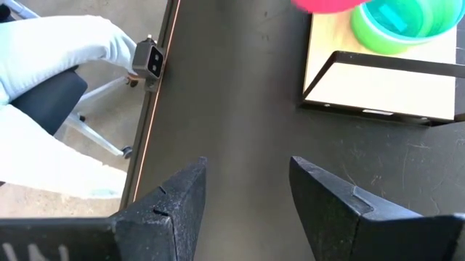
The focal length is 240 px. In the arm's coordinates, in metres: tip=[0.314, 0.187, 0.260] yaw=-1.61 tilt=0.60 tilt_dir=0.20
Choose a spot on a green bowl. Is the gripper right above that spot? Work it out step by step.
Green bowl: at (396, 25)
Spot straight below the gripper: (266, 179)
Gap right in the image ≈ 0.189 m
Gap up in the image ≈ 0.213 m
Image right, in the arm's axes = (cos(yaw), sin(yaw)) = (cos(-1.61), sin(-1.61)) = (-0.039, -0.999)
Image up, in the arm's axes = (-sin(yaw), cos(yaw)) = (0.999, -0.039)
Move = gap right × image right + gap up × image up = 0.189 × (-0.039, -0.999) + 0.213 × (0.999, -0.039) = (0.205, -0.197) m
Goal = tip + move = (0.314, 0.187) + (0.205, -0.197) = (0.519, -0.010) m
Distance to move = √(0.205² + (-0.197)²) = 0.284 m
Lined up (within 0.02 m)? 0.284 ≥ 0.02, so no
